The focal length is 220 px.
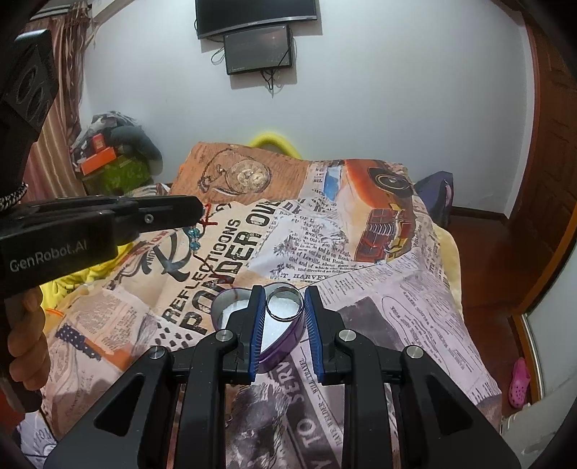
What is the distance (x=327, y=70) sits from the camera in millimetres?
1009

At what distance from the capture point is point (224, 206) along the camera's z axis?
505 mm

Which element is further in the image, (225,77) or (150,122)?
(150,122)

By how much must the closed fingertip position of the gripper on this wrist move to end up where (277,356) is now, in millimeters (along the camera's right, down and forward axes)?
(-5, 76, 65)

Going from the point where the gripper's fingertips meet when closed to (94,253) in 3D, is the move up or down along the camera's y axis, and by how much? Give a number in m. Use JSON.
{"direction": "up", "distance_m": 0.031}

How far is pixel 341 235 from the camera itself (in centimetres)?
37.5

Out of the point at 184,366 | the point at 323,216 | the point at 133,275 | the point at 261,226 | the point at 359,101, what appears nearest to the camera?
the point at 184,366

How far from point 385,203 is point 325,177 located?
0.23m

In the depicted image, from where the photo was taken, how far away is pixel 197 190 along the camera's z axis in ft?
1.95

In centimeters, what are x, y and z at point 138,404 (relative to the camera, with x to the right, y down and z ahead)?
(-4.2, 4.9, 4.1)

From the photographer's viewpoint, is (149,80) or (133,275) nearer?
(133,275)

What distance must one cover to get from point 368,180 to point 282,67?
3.057 feet

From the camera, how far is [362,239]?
0.37 m

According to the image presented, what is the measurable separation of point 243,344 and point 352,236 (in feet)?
1.07

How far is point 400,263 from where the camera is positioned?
31.5cm

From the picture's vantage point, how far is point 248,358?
0.07 metres

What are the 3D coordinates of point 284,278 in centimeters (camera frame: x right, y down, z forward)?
(0.5, 5.5, 30.4)

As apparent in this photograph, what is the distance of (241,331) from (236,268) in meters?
0.23

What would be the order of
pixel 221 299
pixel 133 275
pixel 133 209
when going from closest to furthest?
pixel 133 209
pixel 221 299
pixel 133 275

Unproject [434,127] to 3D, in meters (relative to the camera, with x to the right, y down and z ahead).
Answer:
(0.991, -0.716, 1.056)

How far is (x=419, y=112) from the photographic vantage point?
102.6 centimetres

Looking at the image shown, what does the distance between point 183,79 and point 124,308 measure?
155.6 cm

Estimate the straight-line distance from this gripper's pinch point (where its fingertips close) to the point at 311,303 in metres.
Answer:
0.03

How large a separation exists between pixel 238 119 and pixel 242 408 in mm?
1482

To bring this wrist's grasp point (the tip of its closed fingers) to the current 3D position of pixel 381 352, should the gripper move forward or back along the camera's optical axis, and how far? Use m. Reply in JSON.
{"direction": "back", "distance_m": 0.059}

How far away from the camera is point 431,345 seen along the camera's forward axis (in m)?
0.18

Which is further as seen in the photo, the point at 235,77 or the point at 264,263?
the point at 235,77
